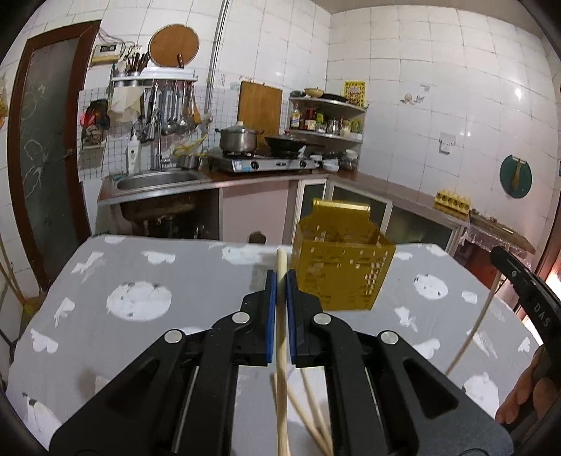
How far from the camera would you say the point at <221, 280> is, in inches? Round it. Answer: Approximately 15 inches
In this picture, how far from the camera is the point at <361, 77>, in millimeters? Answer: Approximately 1715 millimeters
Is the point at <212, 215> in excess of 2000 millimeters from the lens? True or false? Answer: False
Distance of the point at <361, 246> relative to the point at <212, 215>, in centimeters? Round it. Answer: Approximately 102 centimeters
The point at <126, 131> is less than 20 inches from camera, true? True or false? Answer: False
